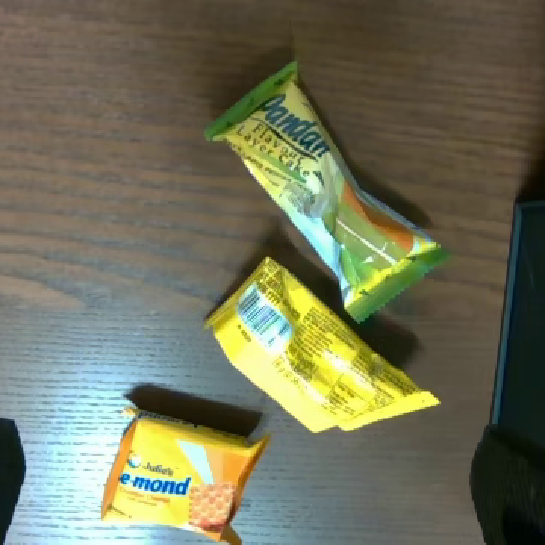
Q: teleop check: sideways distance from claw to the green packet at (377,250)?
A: 6.1 cm to the right.
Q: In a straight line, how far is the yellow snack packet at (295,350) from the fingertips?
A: Approximately 13.7 cm.
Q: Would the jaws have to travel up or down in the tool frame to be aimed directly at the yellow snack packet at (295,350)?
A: Down.
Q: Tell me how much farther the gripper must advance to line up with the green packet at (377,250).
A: Approximately 13.7 cm.
